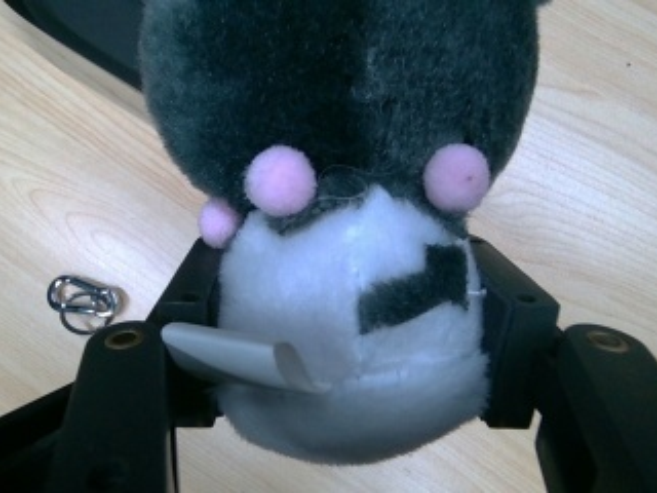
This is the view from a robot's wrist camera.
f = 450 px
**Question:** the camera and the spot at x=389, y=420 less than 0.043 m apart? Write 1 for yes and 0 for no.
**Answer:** 0

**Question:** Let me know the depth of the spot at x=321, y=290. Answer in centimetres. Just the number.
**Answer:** 7.2

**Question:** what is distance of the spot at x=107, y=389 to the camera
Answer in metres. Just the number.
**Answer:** 0.059

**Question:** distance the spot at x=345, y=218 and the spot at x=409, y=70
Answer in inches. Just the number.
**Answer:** 1.0

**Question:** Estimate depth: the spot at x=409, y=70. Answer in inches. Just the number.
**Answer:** 2.7

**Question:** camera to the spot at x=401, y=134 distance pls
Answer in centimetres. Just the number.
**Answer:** 7.2

